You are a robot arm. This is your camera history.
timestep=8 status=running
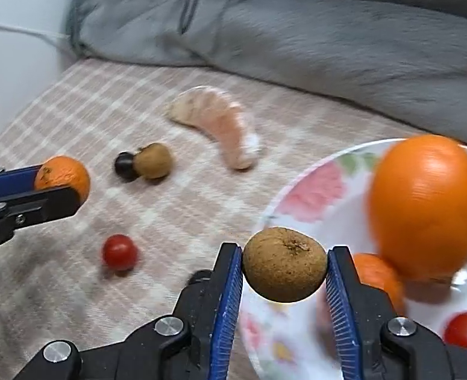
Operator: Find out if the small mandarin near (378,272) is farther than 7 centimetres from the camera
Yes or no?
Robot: yes
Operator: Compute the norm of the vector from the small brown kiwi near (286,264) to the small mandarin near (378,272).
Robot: 6.3 centimetres
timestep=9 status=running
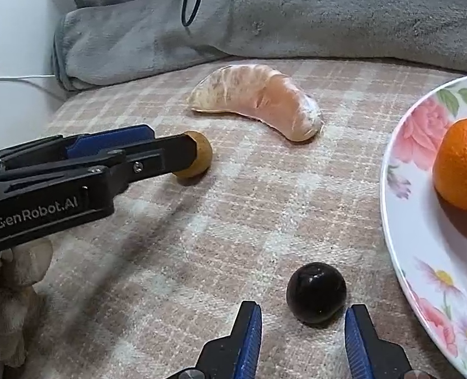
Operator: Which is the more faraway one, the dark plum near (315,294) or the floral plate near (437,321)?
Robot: the dark plum
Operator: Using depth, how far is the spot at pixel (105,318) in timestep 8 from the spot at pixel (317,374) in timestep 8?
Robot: 14.0 centimetres
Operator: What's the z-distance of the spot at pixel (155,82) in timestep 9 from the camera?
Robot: 32.8 centimetres
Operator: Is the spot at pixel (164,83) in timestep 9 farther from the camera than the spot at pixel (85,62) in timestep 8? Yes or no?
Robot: no
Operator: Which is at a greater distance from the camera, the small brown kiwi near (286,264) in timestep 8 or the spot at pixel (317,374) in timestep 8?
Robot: the spot at pixel (317,374) in timestep 8
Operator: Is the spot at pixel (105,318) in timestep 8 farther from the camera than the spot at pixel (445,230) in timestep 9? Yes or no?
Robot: yes
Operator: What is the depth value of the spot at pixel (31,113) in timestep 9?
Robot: 39.7 centimetres
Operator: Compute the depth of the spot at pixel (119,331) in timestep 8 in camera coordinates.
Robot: 21.5 centimetres
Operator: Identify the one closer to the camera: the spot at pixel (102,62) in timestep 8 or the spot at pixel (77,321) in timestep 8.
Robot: the spot at pixel (77,321) in timestep 8
